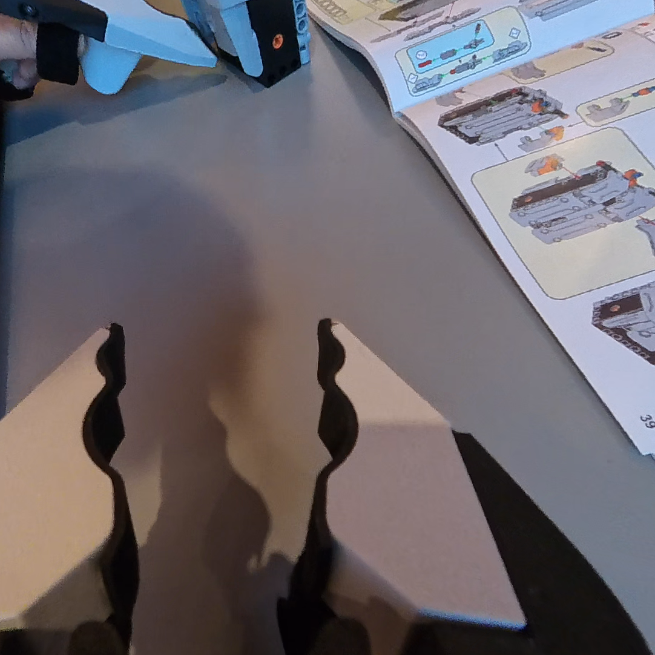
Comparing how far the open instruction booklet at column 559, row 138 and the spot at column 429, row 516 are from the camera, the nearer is the spot at column 429, row 516.
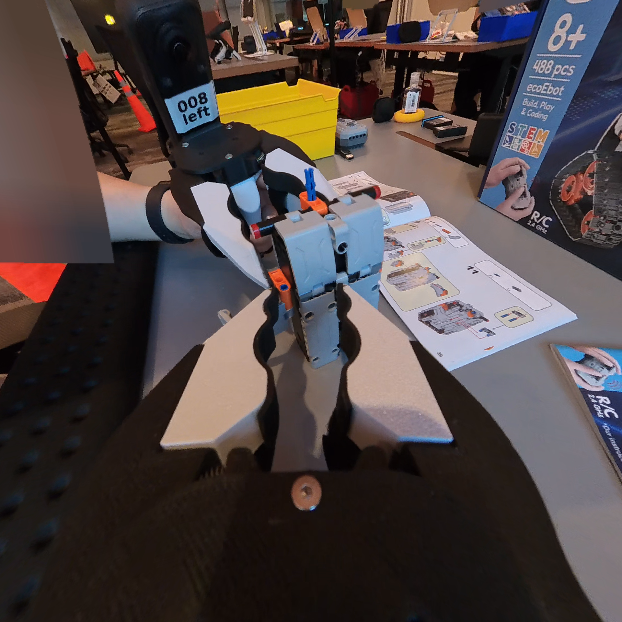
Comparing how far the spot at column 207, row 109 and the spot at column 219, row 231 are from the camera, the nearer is the spot at column 219, row 231.
